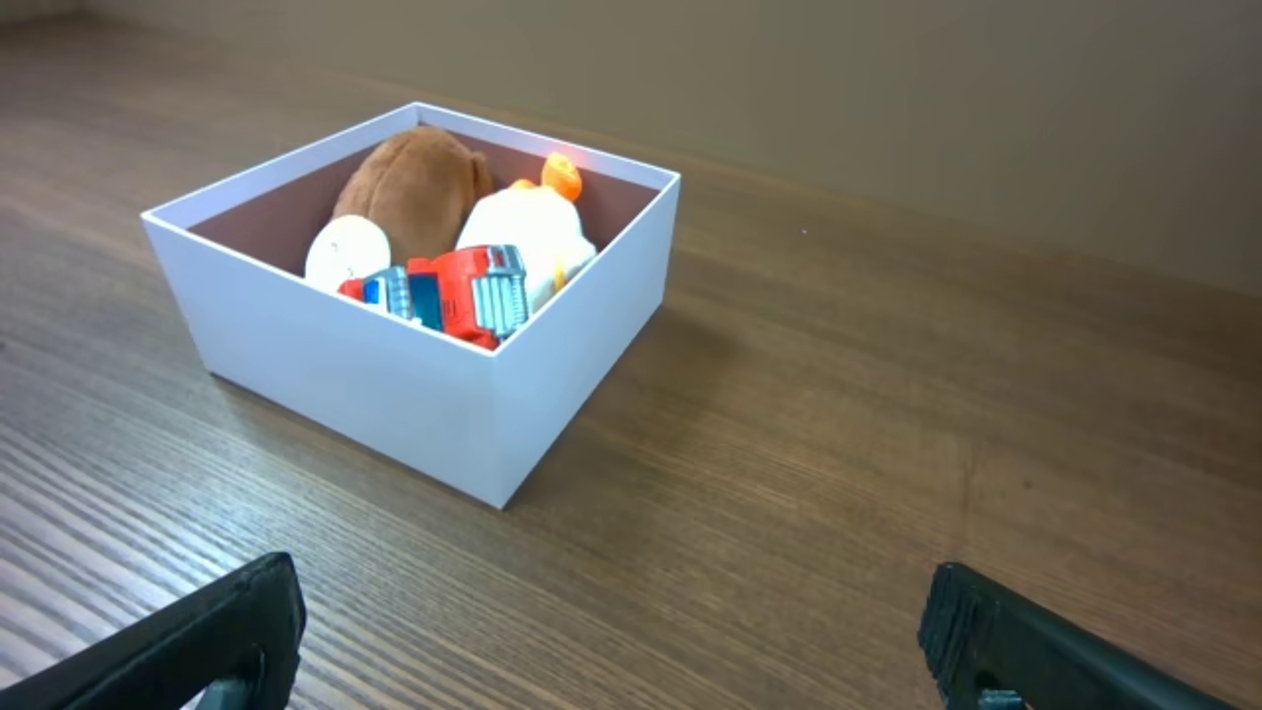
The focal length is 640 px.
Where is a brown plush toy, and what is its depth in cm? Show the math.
Location: (419, 184)
Edge pixels: (365, 159), (460, 224)
Span in the image = √((460 - 365)² + (224 - 159)²) = 115 px
Actual span ≈ 6.0 cm
Depth = focal length · actual span / span in the image = 640 · 6.0 / 115 = 33.4 cm
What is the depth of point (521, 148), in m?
0.402
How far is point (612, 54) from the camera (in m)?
0.601
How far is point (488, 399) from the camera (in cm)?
24.0
